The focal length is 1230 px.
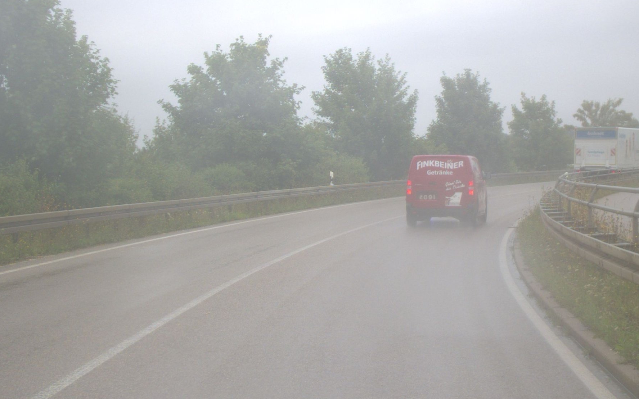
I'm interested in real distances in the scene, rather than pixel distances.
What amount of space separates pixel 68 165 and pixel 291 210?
11.3 m

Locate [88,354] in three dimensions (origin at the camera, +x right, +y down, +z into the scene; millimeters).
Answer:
(-1926, 1288, 10282)

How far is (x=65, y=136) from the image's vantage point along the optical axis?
1223 inches

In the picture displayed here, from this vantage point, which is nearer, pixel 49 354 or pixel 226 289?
pixel 49 354

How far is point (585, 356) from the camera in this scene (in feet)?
33.8

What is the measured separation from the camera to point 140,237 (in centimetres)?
2699

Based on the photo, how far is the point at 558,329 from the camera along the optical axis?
12.1 meters

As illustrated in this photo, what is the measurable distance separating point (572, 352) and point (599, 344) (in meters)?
0.25

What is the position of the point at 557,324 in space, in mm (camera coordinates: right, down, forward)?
(2408, 1261, 12503)

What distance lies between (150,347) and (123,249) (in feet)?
40.8

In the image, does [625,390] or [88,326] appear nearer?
[625,390]

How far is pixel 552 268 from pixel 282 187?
104 feet

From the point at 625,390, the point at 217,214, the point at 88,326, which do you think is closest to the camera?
the point at 625,390

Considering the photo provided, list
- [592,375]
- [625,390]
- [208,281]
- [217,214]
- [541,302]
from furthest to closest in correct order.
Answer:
[217,214] > [208,281] > [541,302] > [592,375] > [625,390]

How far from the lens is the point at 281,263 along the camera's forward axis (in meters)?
19.9

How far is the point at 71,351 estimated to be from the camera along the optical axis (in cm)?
1027

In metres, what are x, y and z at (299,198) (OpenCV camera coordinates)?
(-0.73, -0.03, 44.97)

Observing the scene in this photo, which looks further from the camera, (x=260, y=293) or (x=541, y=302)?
(x=260, y=293)

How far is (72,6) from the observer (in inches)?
1282

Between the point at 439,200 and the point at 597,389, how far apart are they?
22.9 meters

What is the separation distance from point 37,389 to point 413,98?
61.1 m

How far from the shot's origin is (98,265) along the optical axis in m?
19.7

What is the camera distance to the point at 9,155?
31.2 m
